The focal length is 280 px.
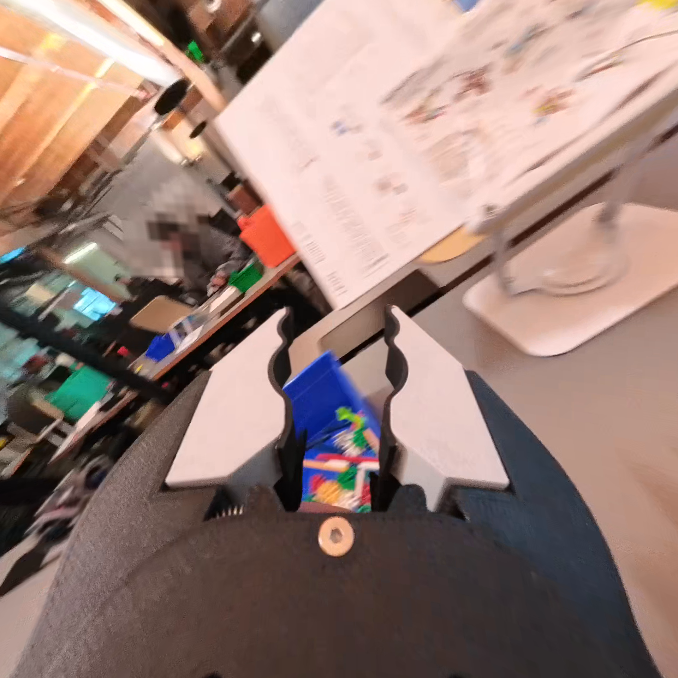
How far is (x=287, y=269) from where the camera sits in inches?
65.86

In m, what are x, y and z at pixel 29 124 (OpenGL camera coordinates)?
(-4.399, 3.049, -4.043)

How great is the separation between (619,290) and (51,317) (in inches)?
94.79

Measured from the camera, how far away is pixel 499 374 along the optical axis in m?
0.332

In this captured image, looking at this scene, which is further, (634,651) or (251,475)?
(251,475)

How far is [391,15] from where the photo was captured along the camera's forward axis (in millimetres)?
277

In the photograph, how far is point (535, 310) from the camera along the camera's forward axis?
1.149ft

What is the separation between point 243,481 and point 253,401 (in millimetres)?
22

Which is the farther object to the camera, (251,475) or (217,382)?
(217,382)

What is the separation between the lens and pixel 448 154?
0.839ft

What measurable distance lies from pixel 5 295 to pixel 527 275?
7672 mm

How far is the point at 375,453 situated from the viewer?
1.184 feet

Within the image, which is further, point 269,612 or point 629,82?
point 629,82

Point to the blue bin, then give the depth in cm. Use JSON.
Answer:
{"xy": [322, 396], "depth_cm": 41.2}

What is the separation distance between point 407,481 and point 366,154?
1.005ft

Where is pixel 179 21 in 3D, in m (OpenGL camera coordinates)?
(-2.426, 4.816, -4.318)

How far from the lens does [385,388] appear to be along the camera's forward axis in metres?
0.421

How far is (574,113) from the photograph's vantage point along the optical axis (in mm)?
231
